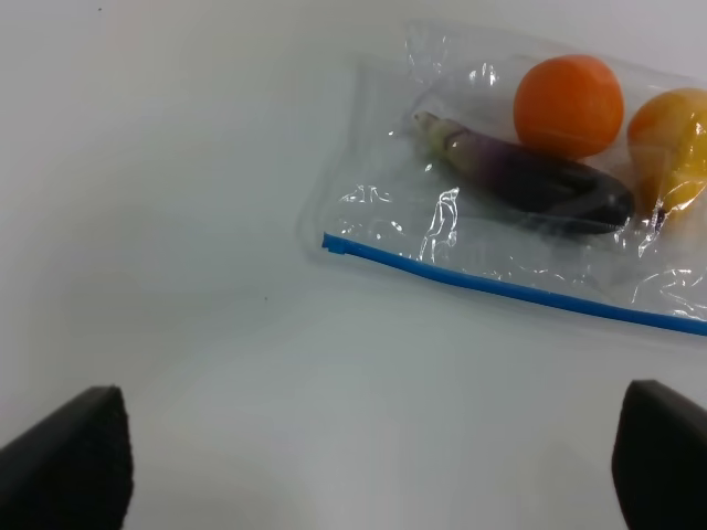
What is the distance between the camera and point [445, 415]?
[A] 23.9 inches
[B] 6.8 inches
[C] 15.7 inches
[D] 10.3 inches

[C] 15.7 inches

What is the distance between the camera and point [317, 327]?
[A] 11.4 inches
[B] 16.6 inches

[B] 16.6 inches

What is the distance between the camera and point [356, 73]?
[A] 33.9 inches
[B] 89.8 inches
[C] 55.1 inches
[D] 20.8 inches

[D] 20.8 inches

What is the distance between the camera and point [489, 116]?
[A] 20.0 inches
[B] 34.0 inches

[A] 20.0 inches

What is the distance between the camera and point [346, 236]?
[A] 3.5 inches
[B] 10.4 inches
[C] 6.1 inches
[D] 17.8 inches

[D] 17.8 inches

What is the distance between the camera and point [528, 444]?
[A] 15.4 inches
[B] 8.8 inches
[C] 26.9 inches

[A] 15.4 inches

